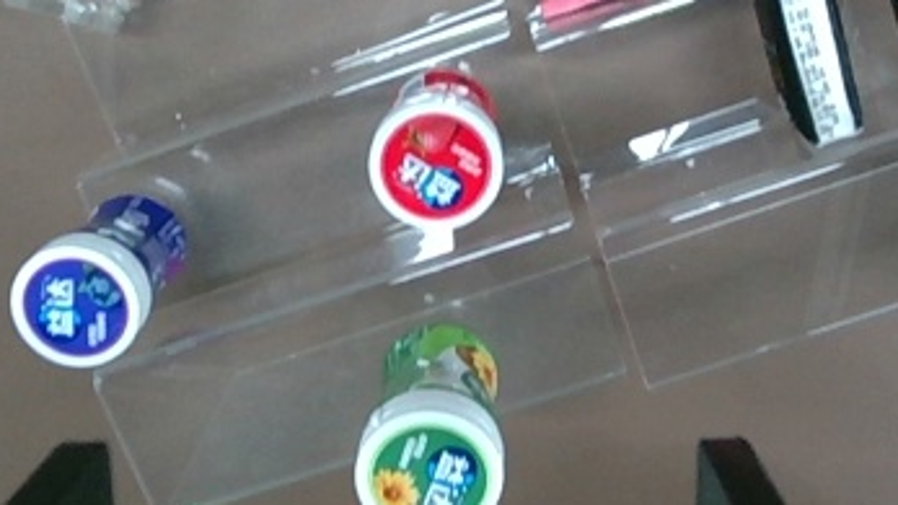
Input: up or down, tool frame, gripper line to the green gum seen at (428, 459), how far
Give it in cm.
Output: 10.2 centimeters down
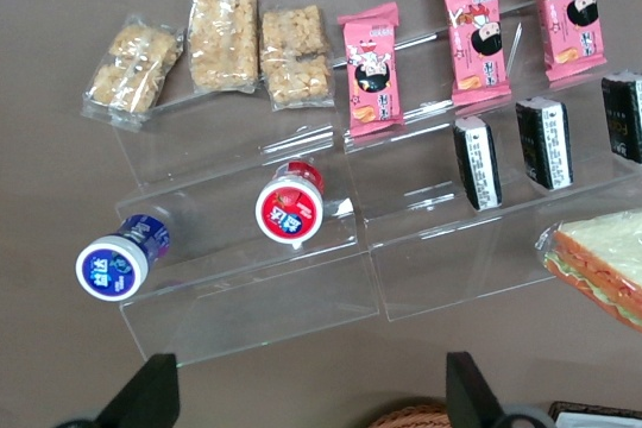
Input: up or down, tool frame, gripper line to the red-lidded bottle seen at (289, 208), how far
Give it in cm.
Output: 1.8 centimeters up
